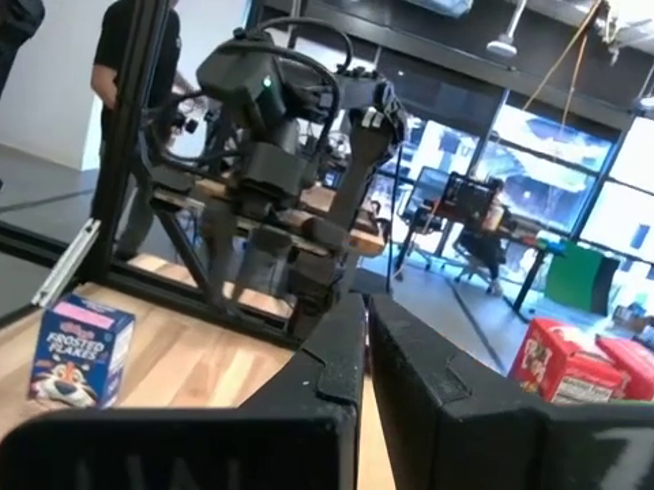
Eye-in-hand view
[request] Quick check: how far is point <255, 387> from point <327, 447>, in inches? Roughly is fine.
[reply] The distance is about 24 inches.
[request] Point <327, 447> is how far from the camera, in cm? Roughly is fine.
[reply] Roughly 4 centimetres.
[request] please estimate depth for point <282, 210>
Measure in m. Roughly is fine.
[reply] Maybe 0.41 metres.
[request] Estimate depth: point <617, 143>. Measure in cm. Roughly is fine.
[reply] Roughly 401 centimetres from the viewpoint.
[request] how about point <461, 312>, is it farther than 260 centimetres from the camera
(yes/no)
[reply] yes
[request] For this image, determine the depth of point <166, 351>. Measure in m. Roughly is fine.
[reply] It's about 0.62 metres away.
